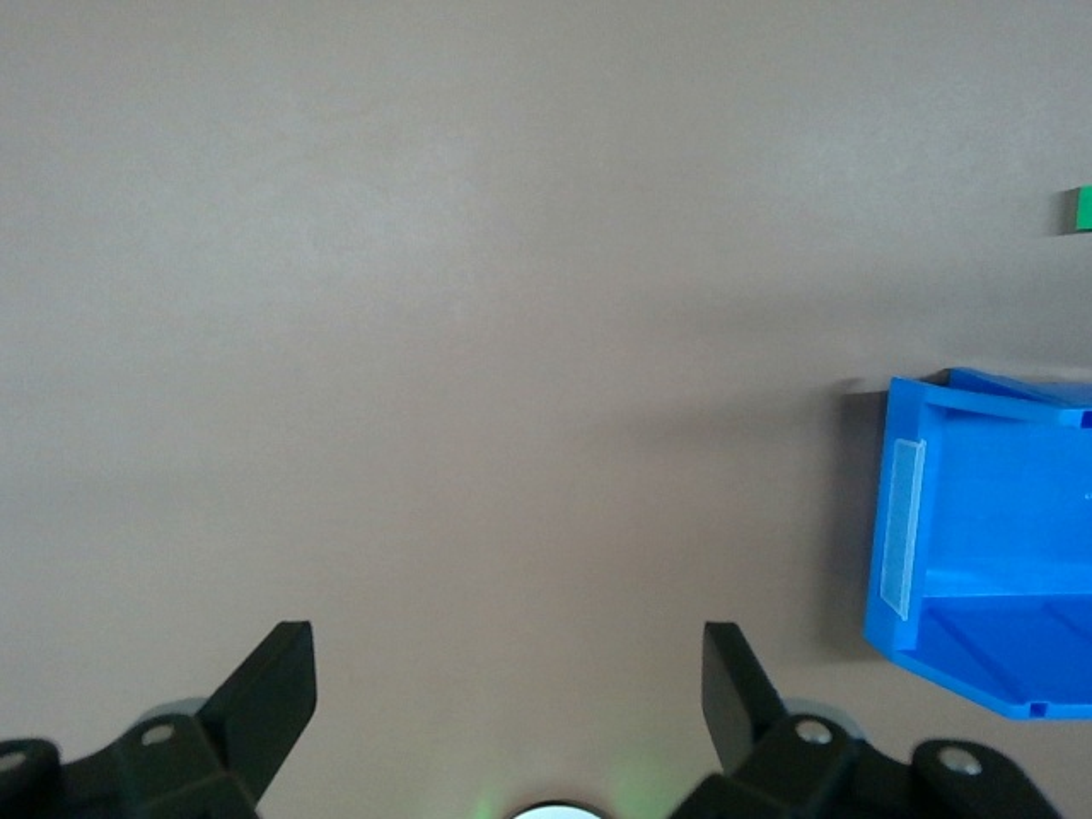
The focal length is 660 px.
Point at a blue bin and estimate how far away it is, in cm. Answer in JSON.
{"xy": [980, 584], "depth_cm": 62.5}
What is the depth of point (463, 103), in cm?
53.4
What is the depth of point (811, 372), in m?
0.579
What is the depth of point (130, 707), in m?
0.677
